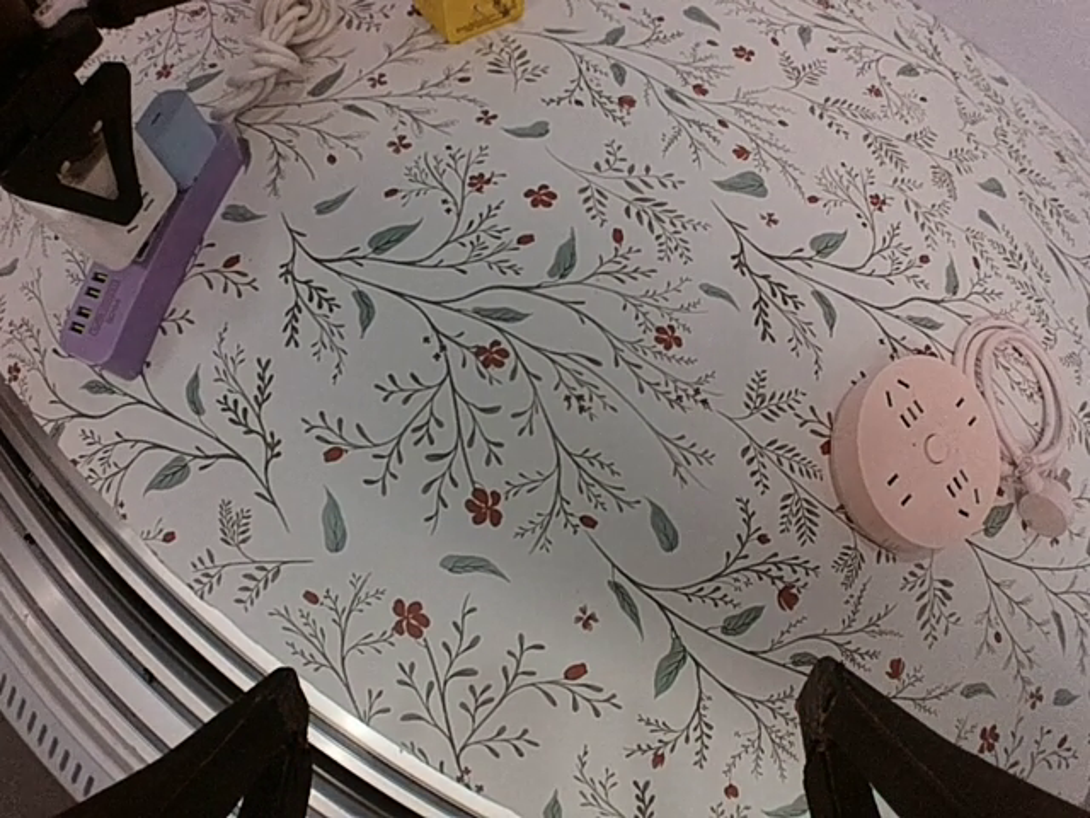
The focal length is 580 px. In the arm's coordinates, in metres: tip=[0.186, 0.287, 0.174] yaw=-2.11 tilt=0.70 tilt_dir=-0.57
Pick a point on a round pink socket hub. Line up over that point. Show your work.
Round pink socket hub: at (913, 459)
Spot straight below the gripper: (543, 617)
Offset right in the image ≈ 0.183 m
Offset up in the image ≈ 0.063 m
Image right, in the arm's axes = (cos(yaw), sin(yaw)) = (cos(-2.11), sin(-2.11)) = (-0.513, -0.858)
Image up, in the arm's axes = (-sin(yaw), cos(yaw)) = (0.858, -0.513)
Move = offset right × image right + offset up × image up = 0.183 × (-0.513, -0.858) + 0.063 × (0.858, -0.513) = (-0.040, -0.189) m
Goal = tip + move = (0.186, 0.287) + (-0.040, -0.189) = (0.146, 0.098) m
Distance to move = √((-0.040)² + (-0.189)²) = 0.193 m
Lined up before the move (within 0.02 m)? 0.193 ≥ 0.02, so no
